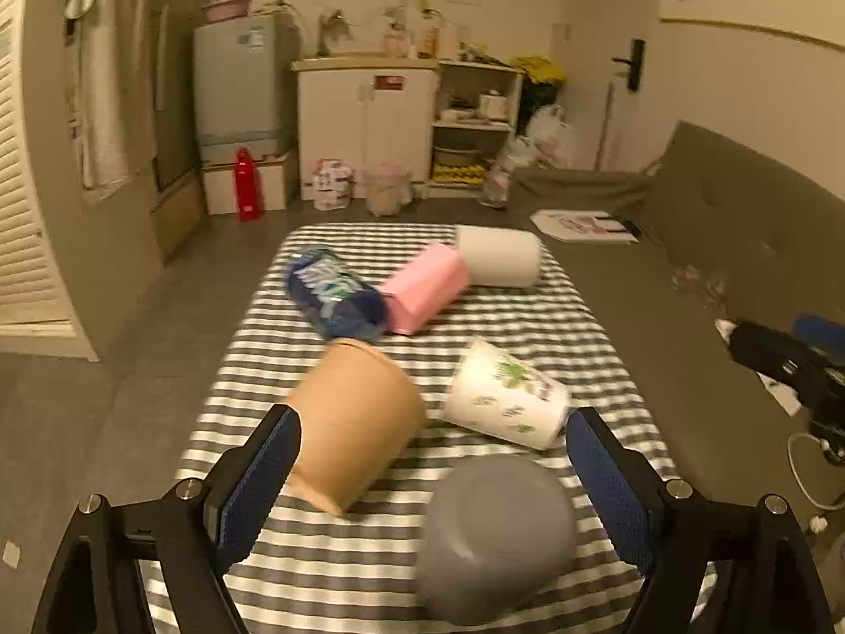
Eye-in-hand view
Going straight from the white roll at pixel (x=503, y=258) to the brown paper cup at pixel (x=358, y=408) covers 28 cm.
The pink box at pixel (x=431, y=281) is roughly 6 cm across.
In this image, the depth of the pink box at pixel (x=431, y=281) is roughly 38 cm.
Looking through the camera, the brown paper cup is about 21 cm away.
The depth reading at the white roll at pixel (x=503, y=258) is 43 cm.
